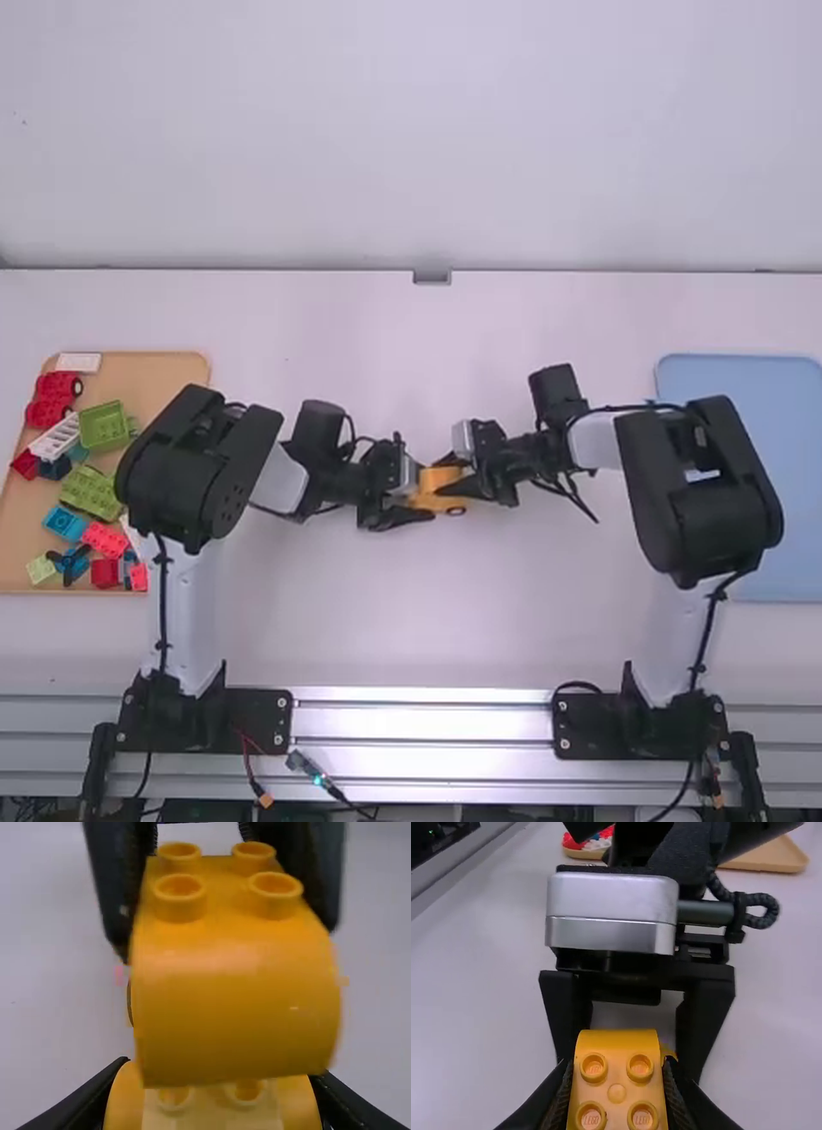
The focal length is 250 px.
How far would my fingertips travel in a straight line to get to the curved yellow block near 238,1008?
6.4 cm.
